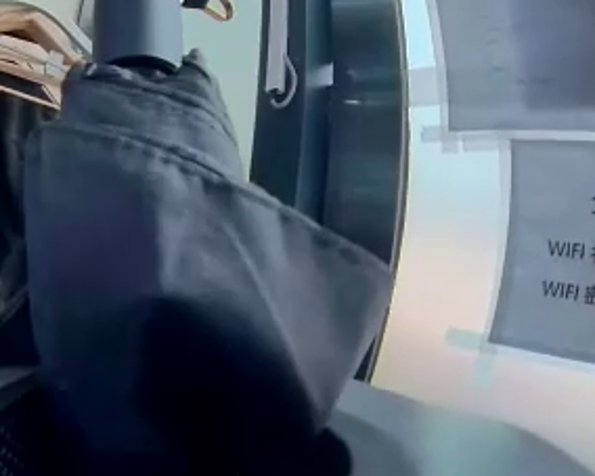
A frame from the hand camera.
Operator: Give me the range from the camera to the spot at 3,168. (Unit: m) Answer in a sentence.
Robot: It's roughly 0.508 m from the lens.
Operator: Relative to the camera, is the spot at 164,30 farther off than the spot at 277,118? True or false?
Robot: False.
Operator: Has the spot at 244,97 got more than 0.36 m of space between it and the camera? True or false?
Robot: True.
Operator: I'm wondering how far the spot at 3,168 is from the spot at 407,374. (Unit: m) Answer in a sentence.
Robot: My estimate is 0.874 m.
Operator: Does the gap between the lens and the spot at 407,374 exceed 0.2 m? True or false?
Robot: True.
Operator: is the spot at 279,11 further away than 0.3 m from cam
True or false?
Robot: True.
